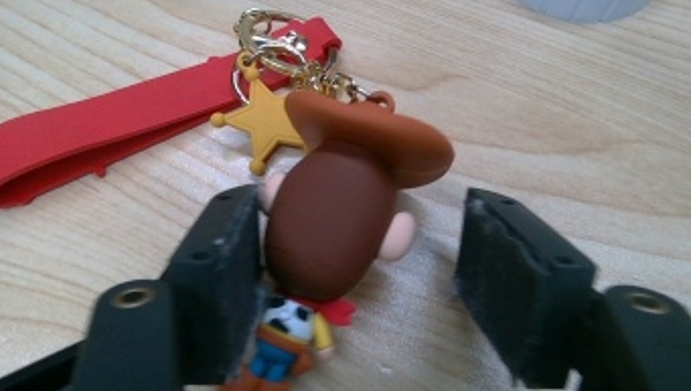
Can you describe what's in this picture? A cowboy figure keychain with a red strap and a yellow star charm lies on a light surface, with the dark fingers of a gripper on either side of the figure's head.
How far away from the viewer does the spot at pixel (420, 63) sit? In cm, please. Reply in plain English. The distance from the camera to the spot at pixel (420, 63) comes out to 14.2 cm.
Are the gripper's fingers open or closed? Open, with a gap between them
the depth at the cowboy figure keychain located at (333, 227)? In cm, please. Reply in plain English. The estimated depth of the cowboy figure keychain located at (333, 227) from the camera is 8.4 cm.
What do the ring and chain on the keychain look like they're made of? They look like shiny, gold-coloured metal.
